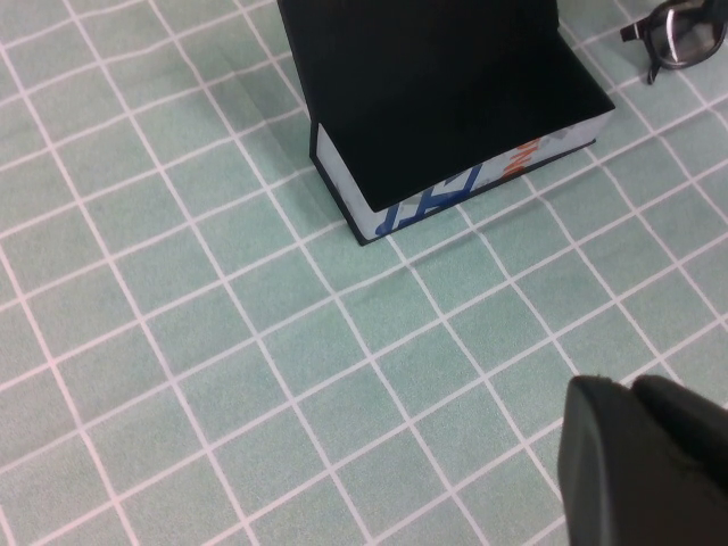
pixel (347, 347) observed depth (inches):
14
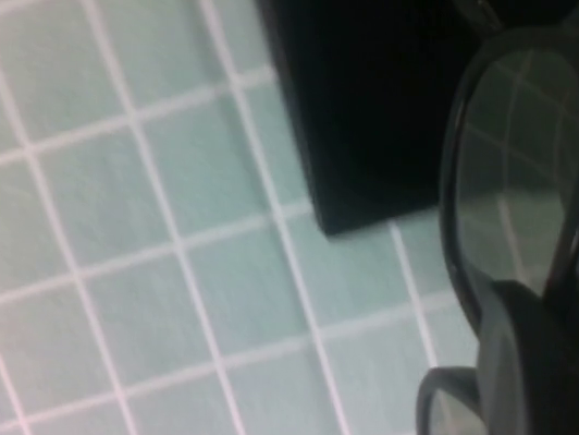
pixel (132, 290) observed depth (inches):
10
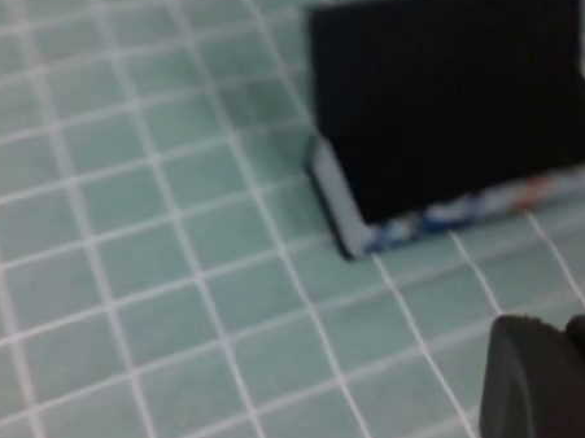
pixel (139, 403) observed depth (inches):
14
